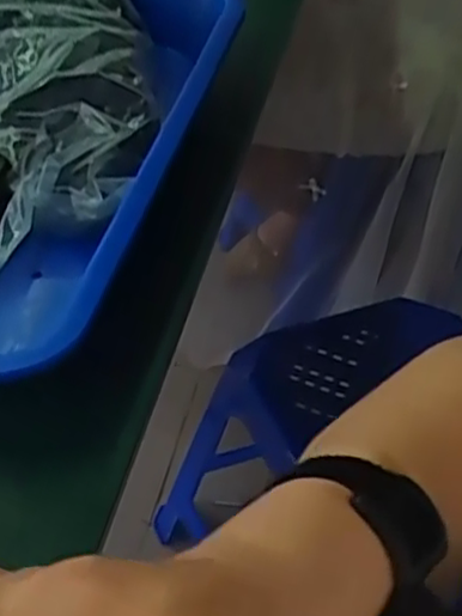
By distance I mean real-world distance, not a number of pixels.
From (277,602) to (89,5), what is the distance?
420 millimetres

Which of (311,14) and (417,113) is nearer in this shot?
(311,14)

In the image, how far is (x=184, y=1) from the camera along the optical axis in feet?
1.789

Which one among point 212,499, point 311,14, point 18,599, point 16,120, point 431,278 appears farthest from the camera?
point 431,278

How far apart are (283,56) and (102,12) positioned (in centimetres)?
40.9

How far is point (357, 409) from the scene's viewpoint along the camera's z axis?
344 millimetres

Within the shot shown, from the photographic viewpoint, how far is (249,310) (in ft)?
4.360

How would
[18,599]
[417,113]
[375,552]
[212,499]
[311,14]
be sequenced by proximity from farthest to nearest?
[212,499]
[417,113]
[311,14]
[375,552]
[18,599]

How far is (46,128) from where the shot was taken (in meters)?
0.429

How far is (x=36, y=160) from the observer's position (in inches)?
16.52

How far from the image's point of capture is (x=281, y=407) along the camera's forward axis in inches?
30.40

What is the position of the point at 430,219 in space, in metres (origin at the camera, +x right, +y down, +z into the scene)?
(0.291, -0.125, 1.242)

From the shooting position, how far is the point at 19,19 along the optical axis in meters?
0.481

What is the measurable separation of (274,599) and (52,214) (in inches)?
10.92

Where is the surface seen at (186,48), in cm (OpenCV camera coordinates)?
(-3.4, -17.7, 57.2)

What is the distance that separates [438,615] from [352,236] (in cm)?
102.4

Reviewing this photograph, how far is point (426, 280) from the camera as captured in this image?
1.360 metres

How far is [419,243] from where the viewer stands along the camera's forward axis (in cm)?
128.6

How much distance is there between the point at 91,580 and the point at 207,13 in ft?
1.505

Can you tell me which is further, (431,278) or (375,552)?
(431,278)

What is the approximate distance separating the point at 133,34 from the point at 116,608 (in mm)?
400

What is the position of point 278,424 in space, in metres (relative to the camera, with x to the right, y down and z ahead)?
(0.046, 0.116, 0.775)

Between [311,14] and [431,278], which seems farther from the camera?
[431,278]
